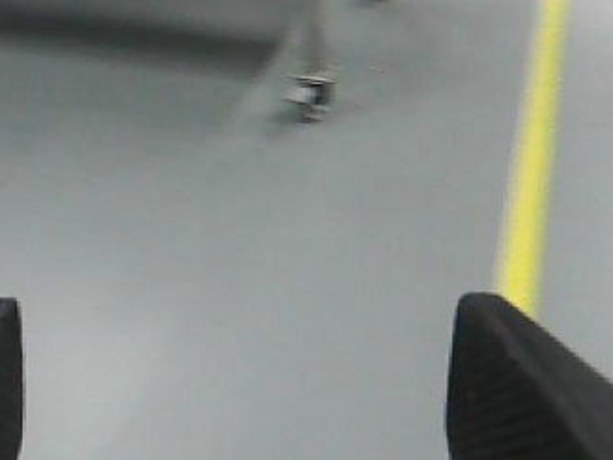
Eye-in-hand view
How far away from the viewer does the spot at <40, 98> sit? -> about 2209 mm
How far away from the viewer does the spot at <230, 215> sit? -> about 1785 mm
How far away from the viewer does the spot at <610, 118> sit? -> about 2091 mm
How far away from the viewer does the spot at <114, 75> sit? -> about 2327 mm
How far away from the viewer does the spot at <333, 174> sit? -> about 1854 mm
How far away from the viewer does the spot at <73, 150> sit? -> about 1987 mm
